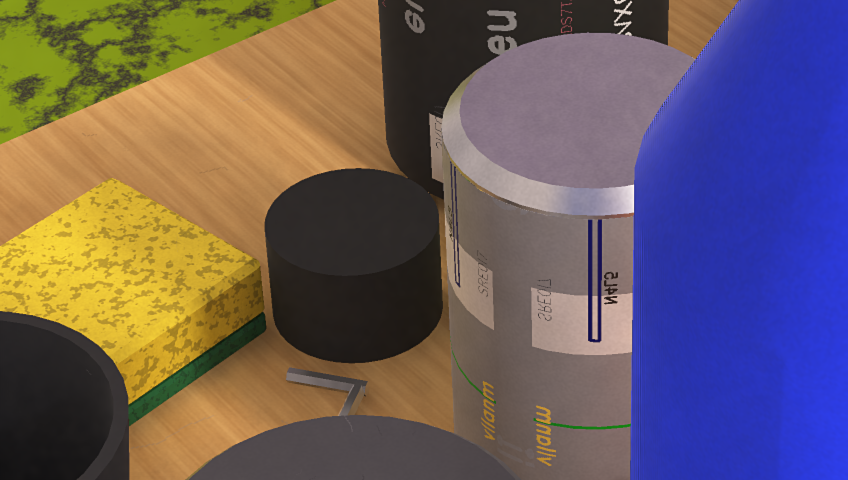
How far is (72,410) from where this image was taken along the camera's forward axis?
0.542 metres

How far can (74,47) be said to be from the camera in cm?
204.1

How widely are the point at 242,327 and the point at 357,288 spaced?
3.8 cm

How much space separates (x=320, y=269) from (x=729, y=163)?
341mm

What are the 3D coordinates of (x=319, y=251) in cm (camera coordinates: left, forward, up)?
(2.7, 67.2, -0.3)

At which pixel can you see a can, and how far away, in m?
(548, 248), 0.543 m

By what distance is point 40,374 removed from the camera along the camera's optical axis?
21.33 inches

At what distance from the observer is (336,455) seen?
49.2cm

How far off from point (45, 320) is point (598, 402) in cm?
12.2

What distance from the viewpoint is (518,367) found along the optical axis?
22.38 inches

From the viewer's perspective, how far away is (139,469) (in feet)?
2.143

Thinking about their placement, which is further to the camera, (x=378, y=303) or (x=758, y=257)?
(x=378, y=303)

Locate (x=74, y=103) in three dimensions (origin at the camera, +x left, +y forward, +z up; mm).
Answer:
(268, 1980, 105)

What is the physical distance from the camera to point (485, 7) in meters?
0.679

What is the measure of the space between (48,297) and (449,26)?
0.128 meters

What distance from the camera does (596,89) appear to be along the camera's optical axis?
564mm

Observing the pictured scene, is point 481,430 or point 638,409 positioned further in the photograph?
point 481,430

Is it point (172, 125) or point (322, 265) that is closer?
point (322, 265)
